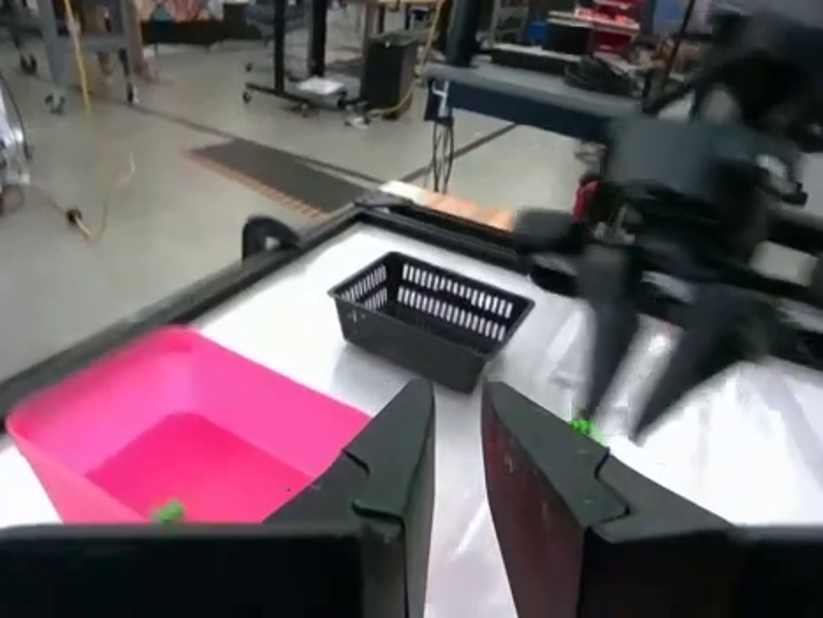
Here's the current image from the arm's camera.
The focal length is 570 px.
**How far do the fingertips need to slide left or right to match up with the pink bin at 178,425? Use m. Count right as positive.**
-0.176

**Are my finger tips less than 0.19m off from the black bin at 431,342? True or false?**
False.

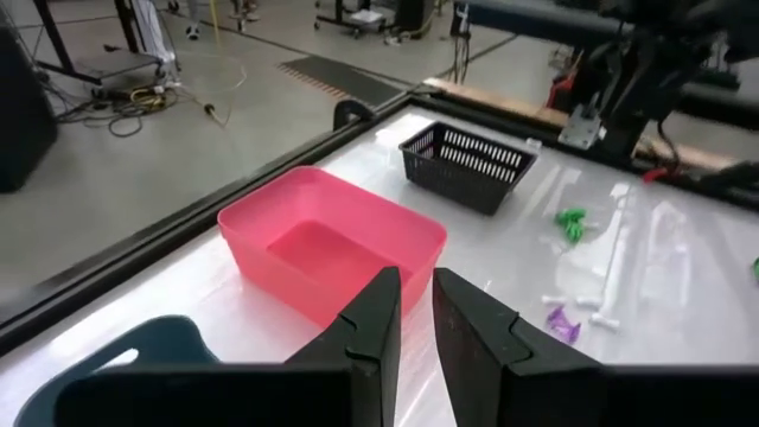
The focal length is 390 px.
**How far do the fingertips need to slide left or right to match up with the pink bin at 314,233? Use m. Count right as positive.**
-0.088

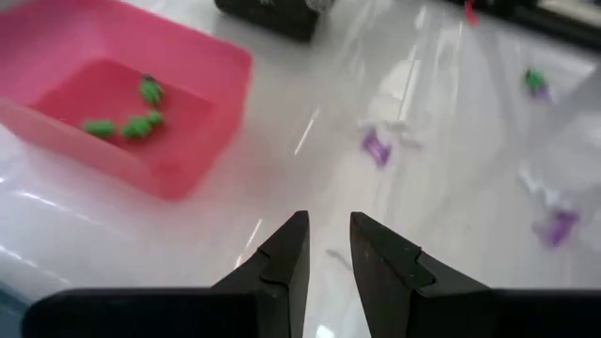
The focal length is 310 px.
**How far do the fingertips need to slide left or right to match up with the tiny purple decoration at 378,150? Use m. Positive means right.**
0.063

